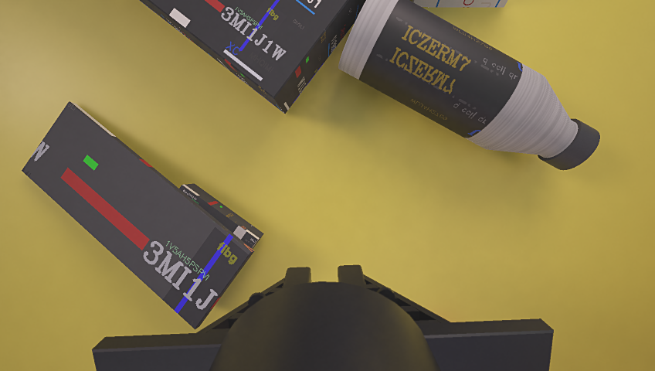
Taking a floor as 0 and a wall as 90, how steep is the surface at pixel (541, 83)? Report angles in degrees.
28
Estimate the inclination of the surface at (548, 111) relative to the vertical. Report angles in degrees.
68
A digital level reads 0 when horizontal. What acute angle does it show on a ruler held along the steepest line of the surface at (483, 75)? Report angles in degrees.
3
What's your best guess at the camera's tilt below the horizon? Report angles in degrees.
87
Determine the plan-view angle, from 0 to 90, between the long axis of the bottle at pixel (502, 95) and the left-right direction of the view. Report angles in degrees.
28
